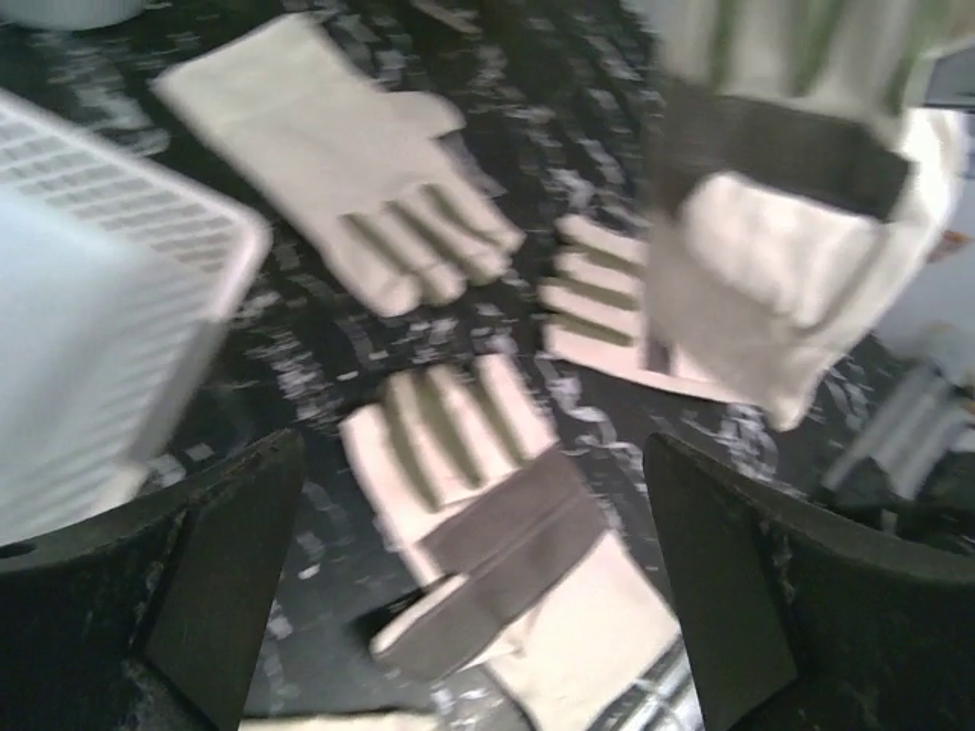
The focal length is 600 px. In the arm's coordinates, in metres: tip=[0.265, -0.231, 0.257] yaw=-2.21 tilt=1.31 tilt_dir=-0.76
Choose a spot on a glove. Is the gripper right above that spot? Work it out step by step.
Glove: at (343, 153)
Spot straight below the gripper: (307, 551)
Offset right in the image: about -0.010 m (as if seen from straight overhead; perspective puts the point's pixel right of the landing spot)
Offset up in the image: about 0.287 m
Image right, in the arm's axes = (cos(yaw), sin(yaw)) = (cos(-2.21), sin(-2.21)) = (-0.597, -0.803)
Image up, in the arm's axes = (-sin(yaw), cos(yaw)) = (0.803, -0.597)
Move = offset right * image right + offset up * image up = -0.010 * (-0.597, -0.803) + 0.287 * (0.803, -0.597) = (0.236, -0.163) m
New position = tip + move = (0.265, -0.231) + (0.236, -0.163) = (0.501, -0.394) m
Length of the move = sqrt(0.236^2 + (-0.163)^2) = 0.287 m
Lined up (within 0.02 m)? 0.287 >= 0.02, so no
